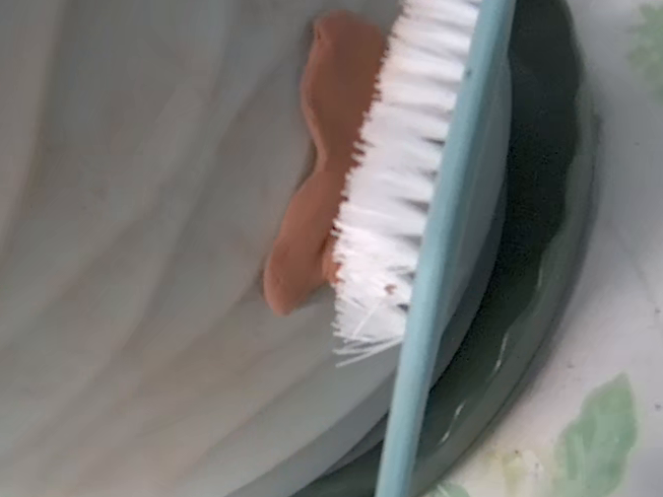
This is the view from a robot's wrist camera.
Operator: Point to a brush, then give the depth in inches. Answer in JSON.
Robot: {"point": [407, 144], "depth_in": 4}
